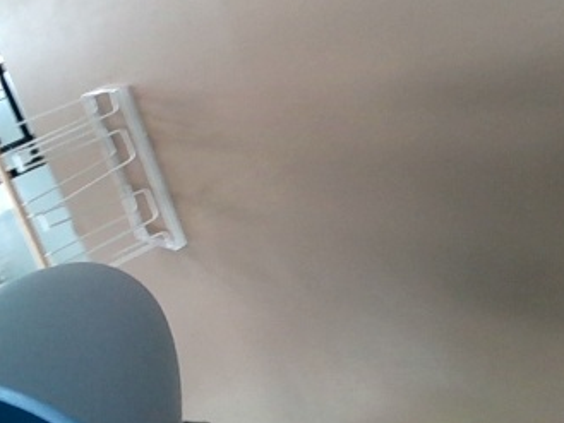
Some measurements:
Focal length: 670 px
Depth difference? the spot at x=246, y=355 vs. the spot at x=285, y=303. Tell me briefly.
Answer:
The spot at x=246, y=355 is 16.0 cm farther back.
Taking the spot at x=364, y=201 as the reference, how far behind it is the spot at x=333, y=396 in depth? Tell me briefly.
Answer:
20.0 cm.
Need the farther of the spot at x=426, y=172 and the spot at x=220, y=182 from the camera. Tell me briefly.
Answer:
That would be the spot at x=220, y=182.
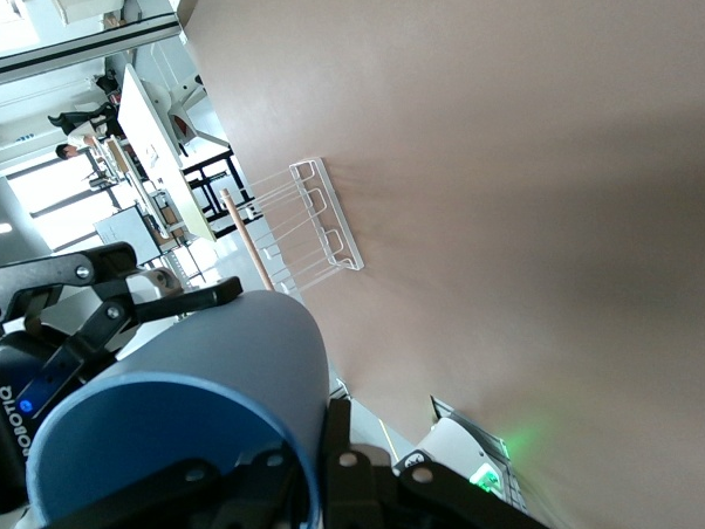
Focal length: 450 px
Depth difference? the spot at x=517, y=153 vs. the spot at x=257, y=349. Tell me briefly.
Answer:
The spot at x=517, y=153 is 31.1 cm farther back.
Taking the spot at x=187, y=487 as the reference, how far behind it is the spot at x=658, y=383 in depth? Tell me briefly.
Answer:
33.3 cm.
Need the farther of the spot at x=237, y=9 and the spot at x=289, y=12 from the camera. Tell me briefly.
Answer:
That would be the spot at x=237, y=9.
